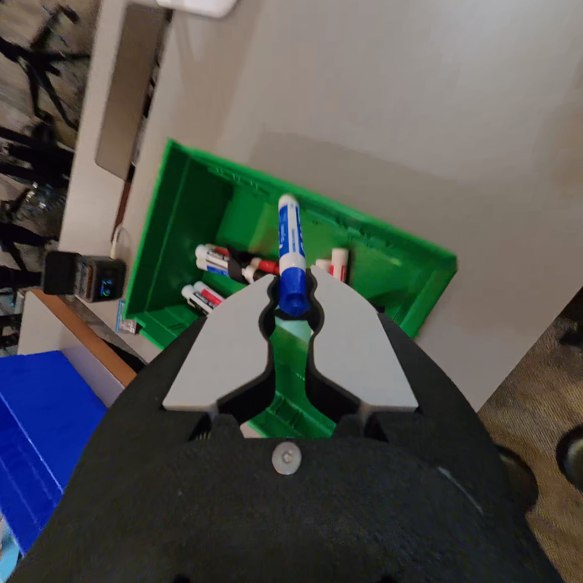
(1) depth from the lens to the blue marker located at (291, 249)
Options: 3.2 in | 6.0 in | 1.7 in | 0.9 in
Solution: 6.0 in
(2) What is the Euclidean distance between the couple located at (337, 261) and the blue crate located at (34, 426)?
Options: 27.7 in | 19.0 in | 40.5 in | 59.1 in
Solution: 19.0 in
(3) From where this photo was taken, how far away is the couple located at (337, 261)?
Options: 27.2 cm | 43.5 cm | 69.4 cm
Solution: 27.2 cm
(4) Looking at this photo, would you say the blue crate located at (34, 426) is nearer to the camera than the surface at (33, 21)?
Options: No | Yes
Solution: Yes
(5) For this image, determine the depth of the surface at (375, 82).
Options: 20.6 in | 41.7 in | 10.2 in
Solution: 10.2 in
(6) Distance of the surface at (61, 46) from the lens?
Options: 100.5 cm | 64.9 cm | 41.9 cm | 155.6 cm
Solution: 155.6 cm
